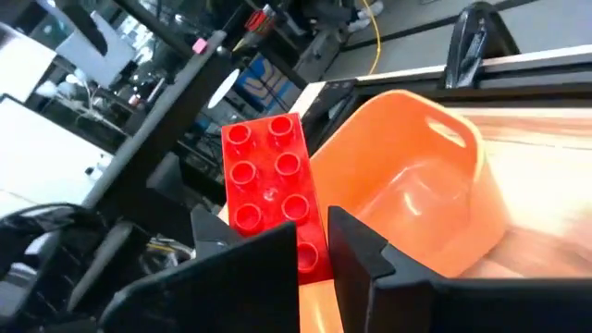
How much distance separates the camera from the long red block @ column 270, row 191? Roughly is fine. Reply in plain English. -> It's 12 cm away.
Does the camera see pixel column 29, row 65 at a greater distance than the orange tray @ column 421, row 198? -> yes
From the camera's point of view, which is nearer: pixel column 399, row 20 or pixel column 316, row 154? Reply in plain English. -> Closer: pixel column 316, row 154
